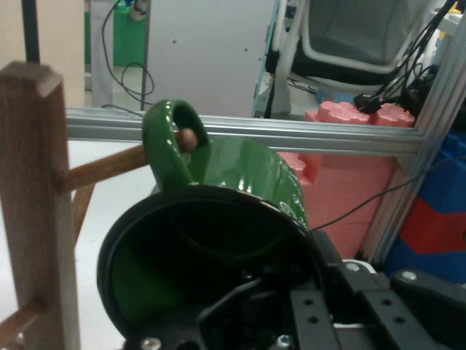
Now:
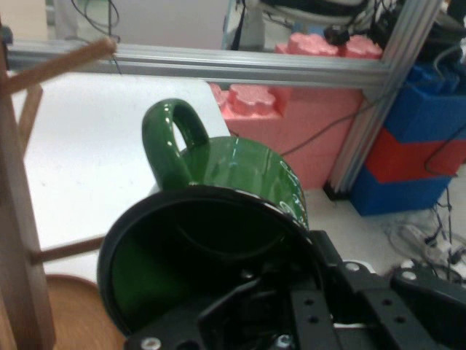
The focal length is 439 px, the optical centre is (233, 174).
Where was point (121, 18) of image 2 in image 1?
[156, 86]
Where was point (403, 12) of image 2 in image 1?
[435, 82]
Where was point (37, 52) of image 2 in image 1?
[73, 120]
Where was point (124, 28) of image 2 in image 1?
[157, 96]
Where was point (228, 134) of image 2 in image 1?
hidden
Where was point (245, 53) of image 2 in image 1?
[276, 121]
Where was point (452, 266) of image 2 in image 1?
out of view
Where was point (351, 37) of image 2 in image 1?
[382, 105]
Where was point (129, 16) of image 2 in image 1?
[163, 85]
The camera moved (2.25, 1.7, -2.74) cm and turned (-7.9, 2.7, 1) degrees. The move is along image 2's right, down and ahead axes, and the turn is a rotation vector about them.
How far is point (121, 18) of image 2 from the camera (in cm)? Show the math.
Same point in image 1: (156, 86)
Lens distortion: small
With the camera's turn undone = (156, 86) rotated by (7.9, -2.7, -1) degrees = (129, 21)
Shift in x = 129 - 121 = 8 px, too small to triangulate
Estimated depth ≈ 110.0 cm
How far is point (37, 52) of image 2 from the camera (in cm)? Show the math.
Same point in image 1: (73, 120)
Lens distortion: small
With the camera's turn undone = (73, 120) rotated by (7.9, -2.7, -1) degrees = (43, 59)
Shift in y = 59 - 52 = 7 px, too small to triangulate
Estimated depth ≈ 88.4 cm
